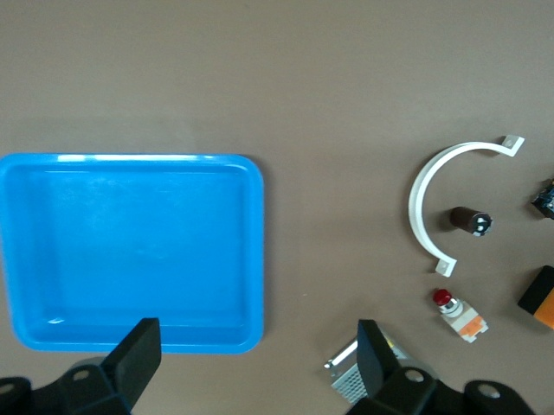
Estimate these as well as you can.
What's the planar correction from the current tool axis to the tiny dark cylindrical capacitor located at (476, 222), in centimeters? Go 24.7 cm right and 2.7 cm up.
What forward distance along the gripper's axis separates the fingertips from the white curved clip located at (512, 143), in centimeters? 26.2 cm ahead.
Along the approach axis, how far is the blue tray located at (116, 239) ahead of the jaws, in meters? Roughly 0.287 m ahead of the tips.
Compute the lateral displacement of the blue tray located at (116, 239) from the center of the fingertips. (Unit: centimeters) Something like 21.0 cm left.
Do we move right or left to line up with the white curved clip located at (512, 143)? The answer is right.
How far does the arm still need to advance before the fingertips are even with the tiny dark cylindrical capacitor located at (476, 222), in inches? About 9.5 in along the axis.
